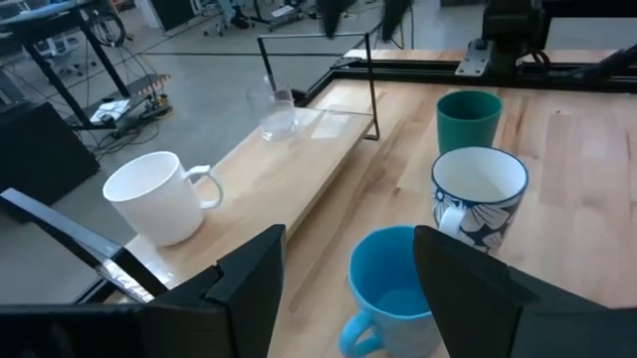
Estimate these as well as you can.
Question: In a straight line, how far is the white mug at (159, 195) from the fingertips?
Answer: 29.7 cm.

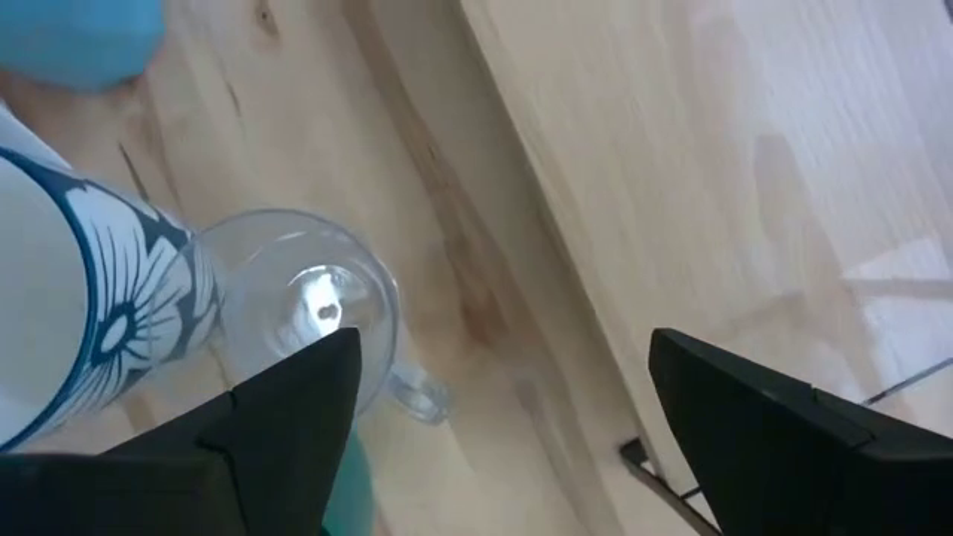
Question: In a straight line, how far is the flowered mug at (91, 298) from the fingertips?
Answer: 10.9 cm.

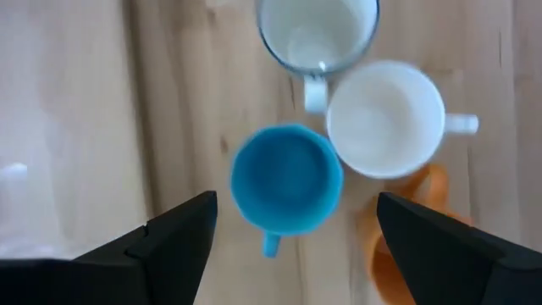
Question: In a straight line, how far is the light blue mug at (286, 178) from the fingertips?
Answer: 19.1 cm.

